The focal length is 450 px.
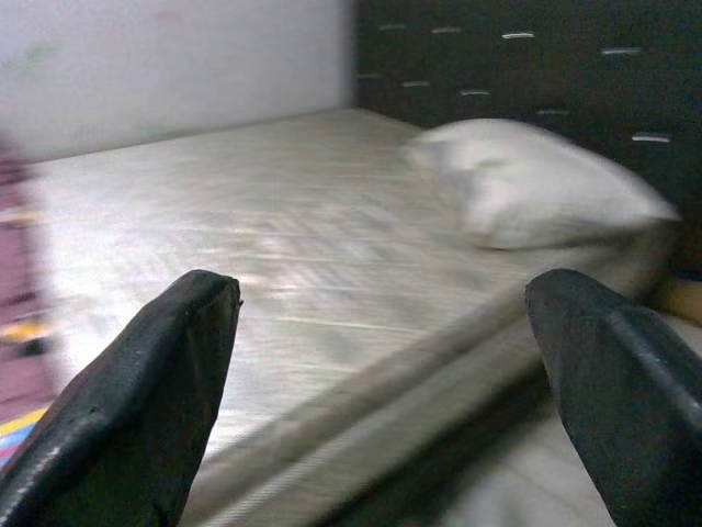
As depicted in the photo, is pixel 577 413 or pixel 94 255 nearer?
pixel 577 413

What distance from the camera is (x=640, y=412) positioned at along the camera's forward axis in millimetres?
67

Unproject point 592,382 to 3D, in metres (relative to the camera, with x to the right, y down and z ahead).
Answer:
(0.042, 0.022, 0.079)

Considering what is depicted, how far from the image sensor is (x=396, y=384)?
0.616 m

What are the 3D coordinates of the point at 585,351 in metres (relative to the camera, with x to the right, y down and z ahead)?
(0.042, 0.017, 0.081)

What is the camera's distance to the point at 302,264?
851mm

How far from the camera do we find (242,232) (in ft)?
3.173

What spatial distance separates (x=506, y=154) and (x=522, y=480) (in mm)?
651

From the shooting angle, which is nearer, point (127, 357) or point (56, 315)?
point (127, 357)

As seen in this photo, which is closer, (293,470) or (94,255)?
(293,470)

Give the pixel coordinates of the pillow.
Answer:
(539,191)

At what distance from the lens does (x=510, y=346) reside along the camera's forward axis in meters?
0.763

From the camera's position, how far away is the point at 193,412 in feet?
0.251

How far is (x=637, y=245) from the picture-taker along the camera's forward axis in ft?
3.224

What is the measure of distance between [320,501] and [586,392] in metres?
0.587

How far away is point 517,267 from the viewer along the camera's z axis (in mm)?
827

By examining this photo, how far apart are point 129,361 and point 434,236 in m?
0.890

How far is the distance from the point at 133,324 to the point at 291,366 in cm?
57.3
